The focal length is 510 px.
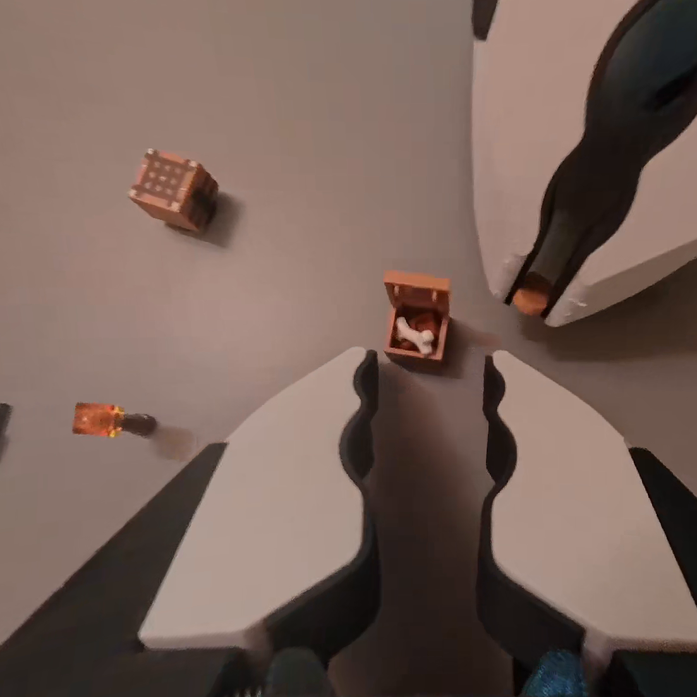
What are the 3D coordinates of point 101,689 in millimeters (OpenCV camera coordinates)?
(-26, 38, 59)

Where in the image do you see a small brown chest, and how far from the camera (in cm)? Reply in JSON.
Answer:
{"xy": [418, 325], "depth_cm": 14.0}

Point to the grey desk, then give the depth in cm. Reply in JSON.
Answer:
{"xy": [288, 15], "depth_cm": 18.2}

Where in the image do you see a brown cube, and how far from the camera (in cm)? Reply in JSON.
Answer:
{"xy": [175, 190], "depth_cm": 15.7}

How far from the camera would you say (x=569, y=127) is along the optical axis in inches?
3.76

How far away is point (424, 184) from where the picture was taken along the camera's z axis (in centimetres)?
16.0

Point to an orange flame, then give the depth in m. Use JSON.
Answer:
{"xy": [112, 421], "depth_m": 0.142}

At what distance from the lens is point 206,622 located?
6.4 centimetres

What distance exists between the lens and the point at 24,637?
2.59 inches

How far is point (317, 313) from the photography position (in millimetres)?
158

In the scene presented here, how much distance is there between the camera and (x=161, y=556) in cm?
7.5

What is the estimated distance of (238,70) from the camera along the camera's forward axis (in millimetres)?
181

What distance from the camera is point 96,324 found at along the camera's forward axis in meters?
0.17

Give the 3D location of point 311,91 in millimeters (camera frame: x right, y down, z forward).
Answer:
(-9, -80, 174)
